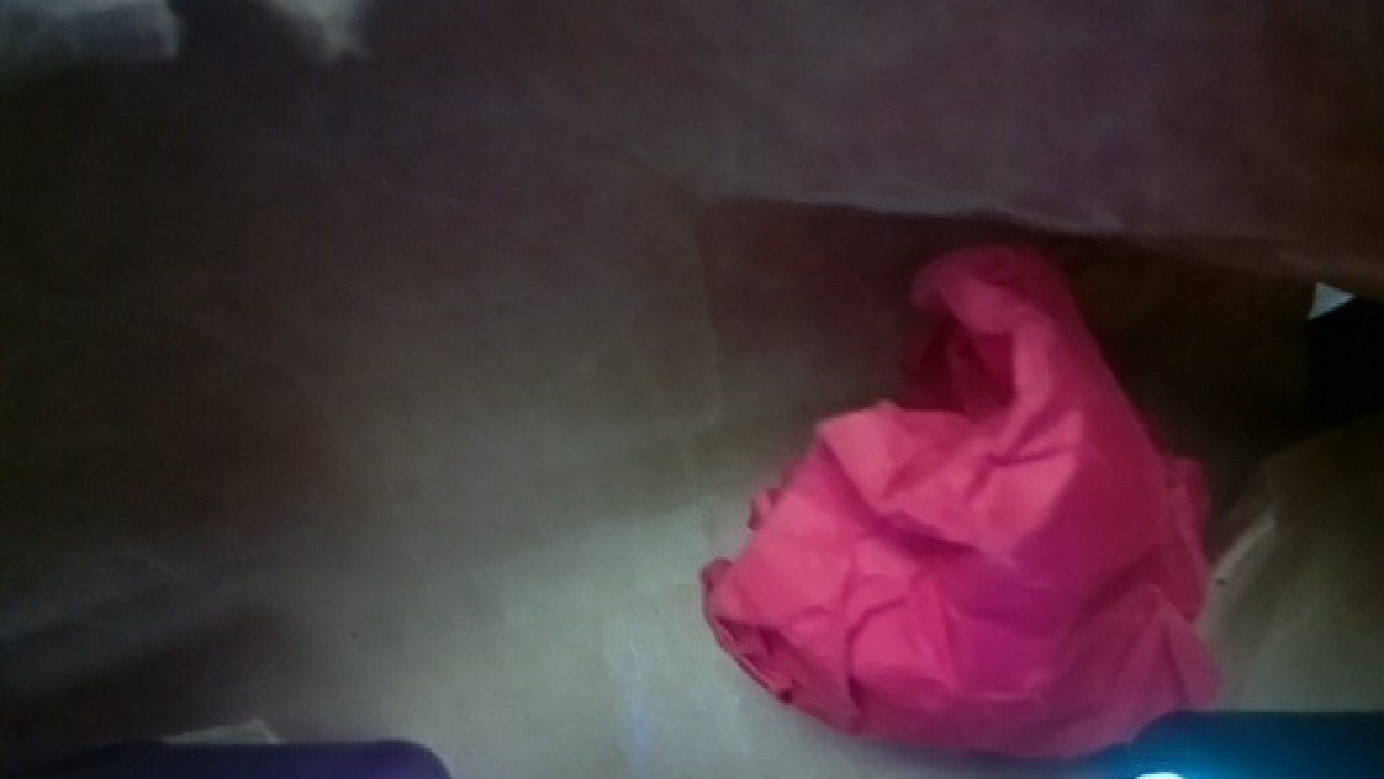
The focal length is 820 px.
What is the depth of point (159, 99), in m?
0.065
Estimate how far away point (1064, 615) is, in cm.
7.0
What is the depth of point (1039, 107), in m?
0.060
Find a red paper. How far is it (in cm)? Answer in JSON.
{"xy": [973, 575], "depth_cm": 6.7}
